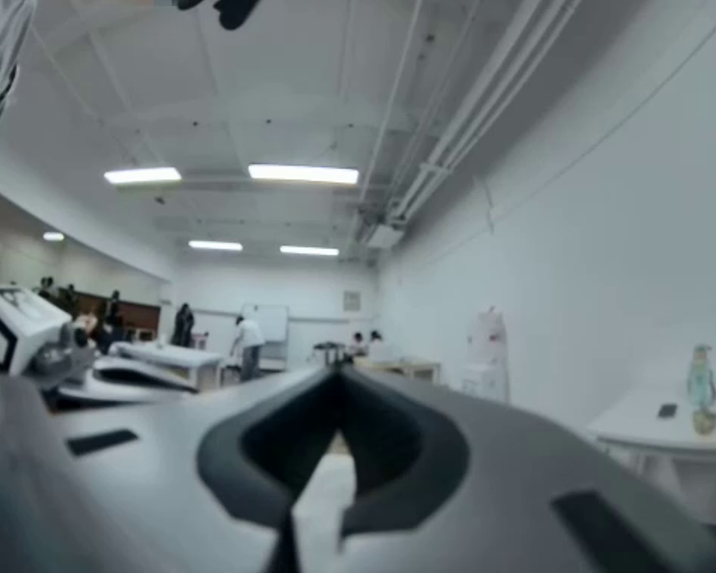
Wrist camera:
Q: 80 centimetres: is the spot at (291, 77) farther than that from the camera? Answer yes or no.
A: Yes.
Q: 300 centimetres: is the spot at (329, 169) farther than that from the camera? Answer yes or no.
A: No.
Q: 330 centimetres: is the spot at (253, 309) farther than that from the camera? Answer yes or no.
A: Yes.
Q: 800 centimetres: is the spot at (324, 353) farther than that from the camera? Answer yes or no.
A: No.
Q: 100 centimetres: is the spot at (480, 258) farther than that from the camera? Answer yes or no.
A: Yes.
